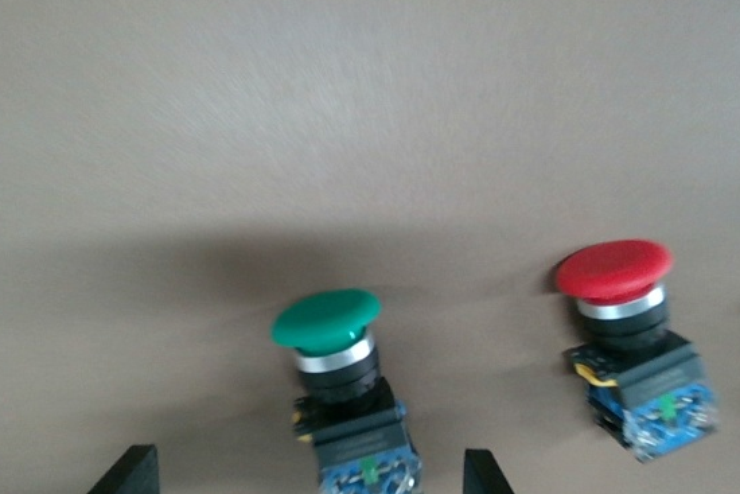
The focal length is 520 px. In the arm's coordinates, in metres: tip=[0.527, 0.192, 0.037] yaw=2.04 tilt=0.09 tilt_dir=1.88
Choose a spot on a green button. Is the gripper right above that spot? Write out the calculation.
Green button: pixel (345, 399)
Spot straight below the gripper: (314, 437)
Offset right in the picture ≈ 0.011 m
Offset up in the picture ≈ 0.013 m
Picture right, in the arm's axes = (cos(yaw), sin(yaw)) = (cos(2.04), sin(2.04)) = (-0.452, 0.892)
Picture up, in the arm's axes = (-sin(yaw), cos(yaw)) = (-0.892, -0.452)
Move = offset right * picture right + offset up * picture up = 0.011 * (-0.452, 0.892) + 0.013 * (-0.892, -0.452) = (-0.017, 0.004) m
Target = tip + move = (0.527, 0.192) + (-0.017, 0.004) = (0.510, 0.196) m
Length of the move = sqrt((-0.017)^2 + 0.004^2) = 0.017 m
Lined up (within 0.02 m)? 0.017 < 0.02, so yes
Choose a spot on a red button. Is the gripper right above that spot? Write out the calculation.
Red button: pixel (629, 346)
Spot straight below the gripper: (314, 437)
Offset right in the picture ≈ 0.117 m
Offset up in the picture ≈ 0.027 m
Picture right, in the arm's axes = (cos(yaw), sin(yaw)) = (cos(2.04), sin(2.04)) = (-0.452, 0.892)
Picture up, in the arm's axes = (-sin(yaw), cos(yaw)) = (-0.892, -0.452)
Move = offset right * picture right + offset up * picture up = 0.117 * (-0.452, 0.892) + 0.027 * (-0.892, -0.452) = (-0.077, 0.092) m
Target = tip + move = (0.527, 0.192) + (-0.077, 0.092) = (0.450, 0.284) m
Length of the move = sqrt((-0.077)^2 + 0.092^2) = 0.120 m
Lined up (within 0.02 m)? 0.120 >= 0.02, so no
